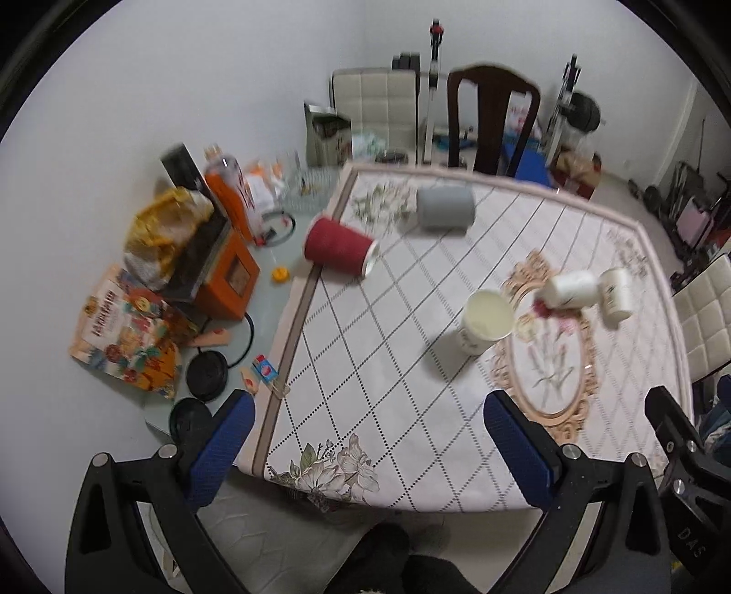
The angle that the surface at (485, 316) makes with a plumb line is 85°.
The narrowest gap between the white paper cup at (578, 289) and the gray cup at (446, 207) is 7.0 in.
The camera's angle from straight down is 32°.
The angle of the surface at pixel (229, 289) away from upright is 0°.
